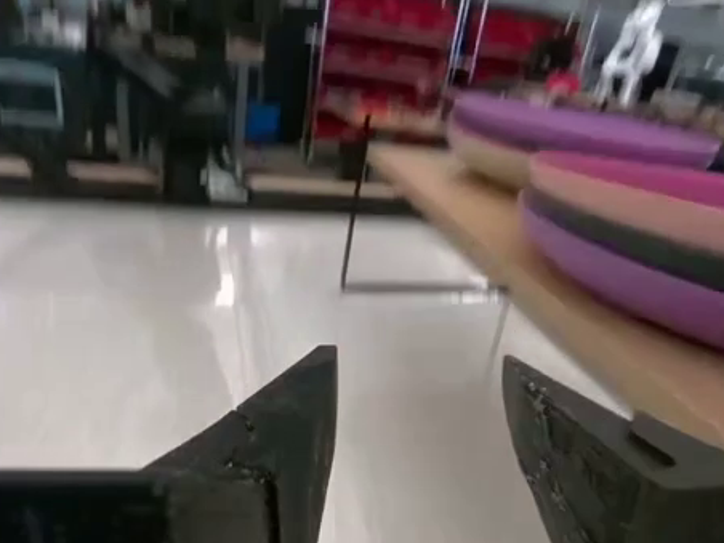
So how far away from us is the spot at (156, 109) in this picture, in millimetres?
About 630 mm from the camera.

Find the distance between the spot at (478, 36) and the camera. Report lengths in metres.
Close to 4.452 m.

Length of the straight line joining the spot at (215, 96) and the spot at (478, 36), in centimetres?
The distance is about 437.1 cm.

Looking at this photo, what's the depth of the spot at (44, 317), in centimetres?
I'd say 40.7 cm.

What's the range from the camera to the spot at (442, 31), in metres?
4.215 m or so.

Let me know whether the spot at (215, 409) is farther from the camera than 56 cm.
No.

